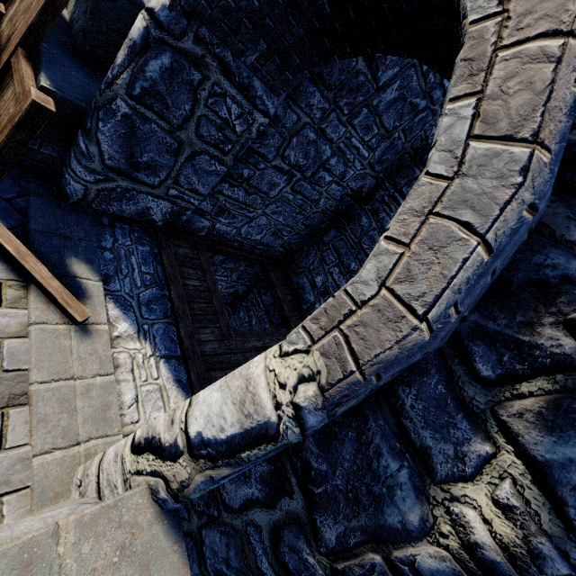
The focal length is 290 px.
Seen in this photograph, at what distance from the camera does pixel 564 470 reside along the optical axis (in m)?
0.86

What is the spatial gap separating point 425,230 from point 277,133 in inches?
136

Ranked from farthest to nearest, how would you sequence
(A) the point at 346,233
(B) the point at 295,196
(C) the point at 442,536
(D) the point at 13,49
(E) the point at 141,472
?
(A) the point at 346,233, (B) the point at 295,196, (D) the point at 13,49, (E) the point at 141,472, (C) the point at 442,536

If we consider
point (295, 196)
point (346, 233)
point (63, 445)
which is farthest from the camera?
point (346, 233)

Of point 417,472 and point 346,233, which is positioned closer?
point 417,472

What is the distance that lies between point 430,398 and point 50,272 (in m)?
3.40

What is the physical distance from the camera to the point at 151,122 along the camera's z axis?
2.96 meters

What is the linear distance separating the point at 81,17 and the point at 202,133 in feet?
6.13

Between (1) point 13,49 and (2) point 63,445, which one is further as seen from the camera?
(1) point 13,49

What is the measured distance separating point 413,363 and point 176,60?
10.3ft

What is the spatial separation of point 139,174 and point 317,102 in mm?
2342

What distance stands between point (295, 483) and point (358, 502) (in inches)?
12.8

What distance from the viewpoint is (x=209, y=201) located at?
14.3 feet

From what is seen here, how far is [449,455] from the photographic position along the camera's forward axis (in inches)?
40.8

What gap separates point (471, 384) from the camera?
1021mm

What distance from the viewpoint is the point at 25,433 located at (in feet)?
6.98

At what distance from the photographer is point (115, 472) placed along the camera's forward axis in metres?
1.83

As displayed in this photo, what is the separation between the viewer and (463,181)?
0.87 metres

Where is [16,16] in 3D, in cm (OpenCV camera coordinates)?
(-279, -279, 296)

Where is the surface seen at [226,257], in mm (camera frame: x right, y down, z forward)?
(-1247, -610, 5824)

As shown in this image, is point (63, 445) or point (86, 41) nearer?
point (63, 445)

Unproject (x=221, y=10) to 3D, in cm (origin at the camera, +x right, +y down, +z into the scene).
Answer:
(-55, -229, 237)

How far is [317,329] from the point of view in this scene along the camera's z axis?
1125 mm
